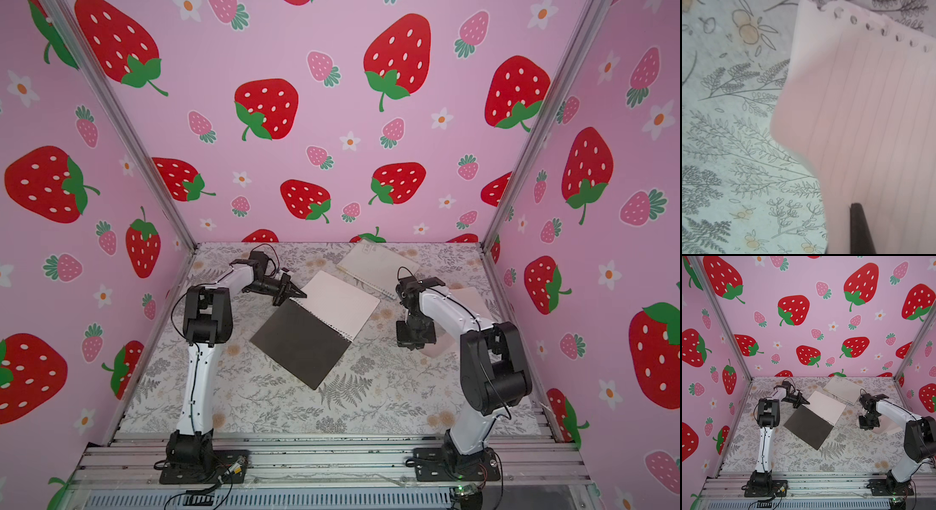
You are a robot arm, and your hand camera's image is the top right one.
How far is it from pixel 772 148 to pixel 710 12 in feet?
0.291

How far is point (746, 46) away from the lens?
114 millimetres

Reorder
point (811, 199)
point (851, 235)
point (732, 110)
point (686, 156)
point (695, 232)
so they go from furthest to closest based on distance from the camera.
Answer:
point (695, 232) > point (811, 199) > point (686, 156) > point (732, 110) > point (851, 235)

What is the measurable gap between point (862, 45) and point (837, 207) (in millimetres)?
86

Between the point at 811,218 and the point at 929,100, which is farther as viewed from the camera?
the point at 811,218

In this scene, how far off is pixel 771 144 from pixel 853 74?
0.265ft

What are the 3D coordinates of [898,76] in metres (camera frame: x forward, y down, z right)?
(0.103, -0.030, 0.057)

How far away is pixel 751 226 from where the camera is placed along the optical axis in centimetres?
19.9

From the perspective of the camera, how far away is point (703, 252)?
0.224 meters

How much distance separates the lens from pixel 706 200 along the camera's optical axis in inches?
7.11

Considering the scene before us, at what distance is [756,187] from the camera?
6.77 inches

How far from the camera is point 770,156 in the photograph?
6.09 inches

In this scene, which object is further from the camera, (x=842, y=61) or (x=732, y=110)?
(x=732, y=110)

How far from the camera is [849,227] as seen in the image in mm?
77

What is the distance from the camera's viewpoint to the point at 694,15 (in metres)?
0.107

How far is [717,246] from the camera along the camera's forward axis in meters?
0.217

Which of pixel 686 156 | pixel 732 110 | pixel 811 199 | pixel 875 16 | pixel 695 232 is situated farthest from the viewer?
pixel 695 232

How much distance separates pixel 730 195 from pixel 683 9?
0.435 ft

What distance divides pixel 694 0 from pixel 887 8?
0.103 meters

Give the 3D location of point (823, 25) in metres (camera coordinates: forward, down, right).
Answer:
(0.101, -0.055, 0.009)

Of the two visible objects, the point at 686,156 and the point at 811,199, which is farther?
the point at 811,199

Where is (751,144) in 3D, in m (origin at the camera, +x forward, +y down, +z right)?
(0.150, 0.011, -0.041)

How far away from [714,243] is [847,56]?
0.217m
